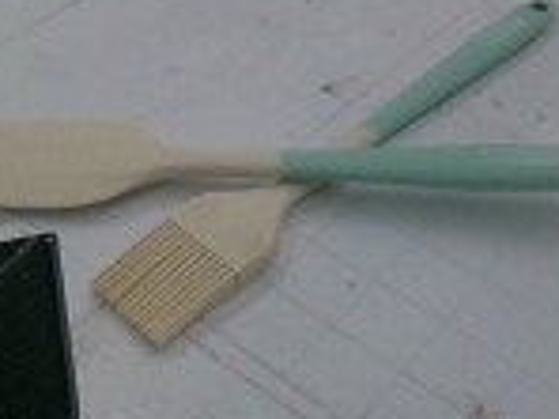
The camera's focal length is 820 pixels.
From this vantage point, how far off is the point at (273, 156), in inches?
10.1
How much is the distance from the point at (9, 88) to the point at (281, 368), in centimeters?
15.5
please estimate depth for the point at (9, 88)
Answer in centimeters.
30.3
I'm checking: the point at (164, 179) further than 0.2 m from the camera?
yes
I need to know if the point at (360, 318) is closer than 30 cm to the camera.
yes
